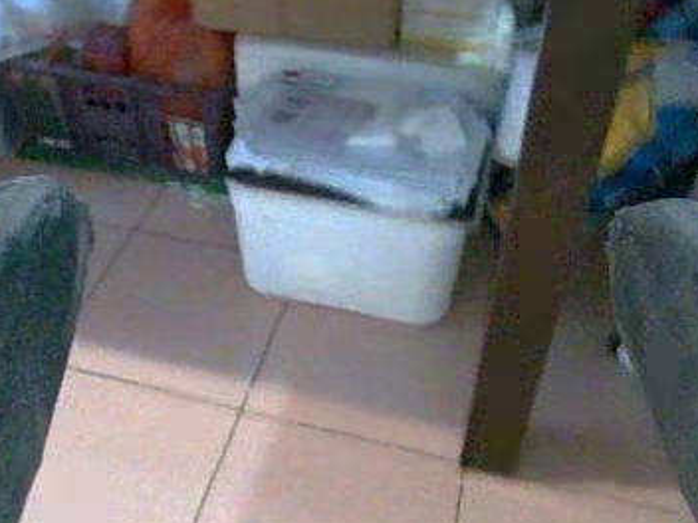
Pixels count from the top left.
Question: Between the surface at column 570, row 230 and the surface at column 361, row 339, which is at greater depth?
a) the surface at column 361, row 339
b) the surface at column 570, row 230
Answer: a

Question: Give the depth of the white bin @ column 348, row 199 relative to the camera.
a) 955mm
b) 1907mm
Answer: a

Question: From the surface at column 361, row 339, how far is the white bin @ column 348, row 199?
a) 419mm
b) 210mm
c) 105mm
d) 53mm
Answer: b

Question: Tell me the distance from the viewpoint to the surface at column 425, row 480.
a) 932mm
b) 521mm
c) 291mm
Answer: a

